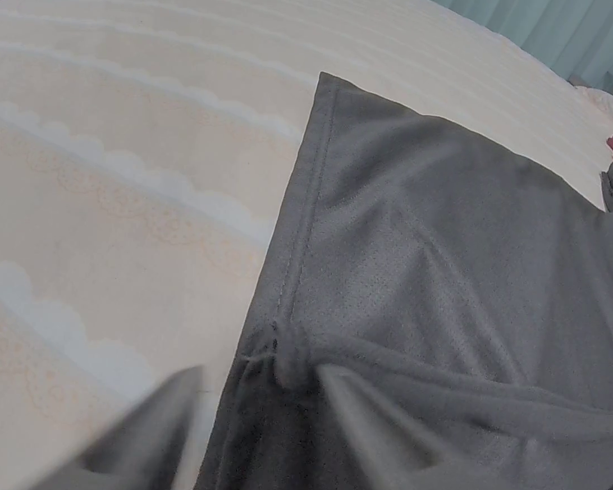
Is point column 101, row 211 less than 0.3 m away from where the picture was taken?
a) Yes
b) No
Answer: a
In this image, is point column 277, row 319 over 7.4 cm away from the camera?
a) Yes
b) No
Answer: a
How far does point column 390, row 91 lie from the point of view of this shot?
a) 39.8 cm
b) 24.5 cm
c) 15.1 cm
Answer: b
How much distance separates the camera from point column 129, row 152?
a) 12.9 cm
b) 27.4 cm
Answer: a
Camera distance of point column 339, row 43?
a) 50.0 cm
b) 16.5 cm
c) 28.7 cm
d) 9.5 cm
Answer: c
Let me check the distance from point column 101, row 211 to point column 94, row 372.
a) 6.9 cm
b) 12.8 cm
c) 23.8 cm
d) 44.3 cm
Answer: a
